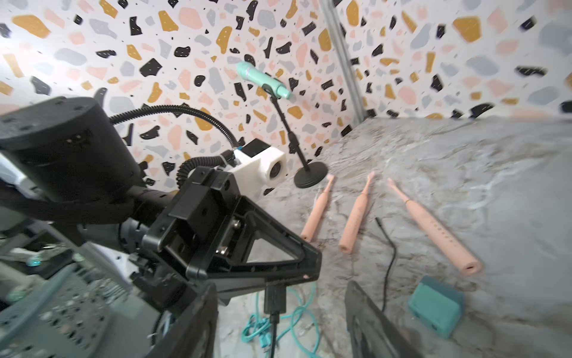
| Euclidean distance to the teal charger from fingertips | 9.3 inches |
